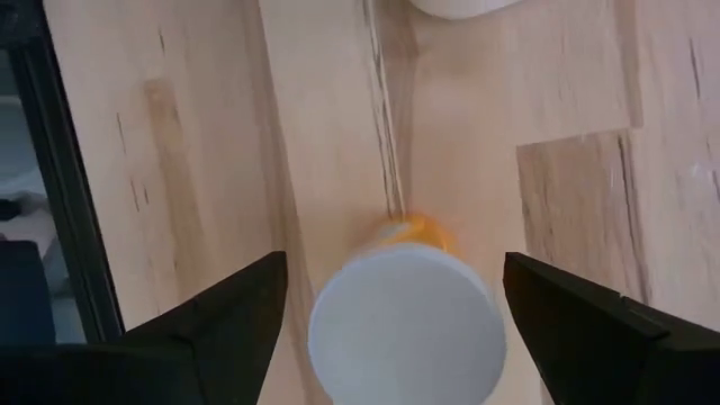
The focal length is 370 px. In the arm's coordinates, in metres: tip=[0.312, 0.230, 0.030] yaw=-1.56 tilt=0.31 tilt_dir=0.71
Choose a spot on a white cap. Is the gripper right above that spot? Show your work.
White cap: pixel (406, 326)
Going straight down, the gripper lands at: (400, 265)
Error right in the image ≈ 0.005 m
Error up in the image ≈ -0.002 m
Image right, in the arm's axes = (cos(yaw), sin(yaw)) = (cos(-1.56), sin(-1.56)) = (0.011, -1.000)
Image up, in the arm's axes = (-sin(yaw), cos(yaw)) = (1.000, 0.011)
Move = error right × image right + error up × image up = 0.005 × (0.011, -1.000) + (-0.002) × (1.000, 0.011) = (-0.002, -0.005) m
Goal = tip + move = (0.312, 0.230) + (-0.002, -0.005) = (0.310, 0.225) m
Distance to move = √((-0.002)² + (-0.005)²) = 0.005 m
Lined up (within 0.02 m)? 0.005 < 0.02, so yes
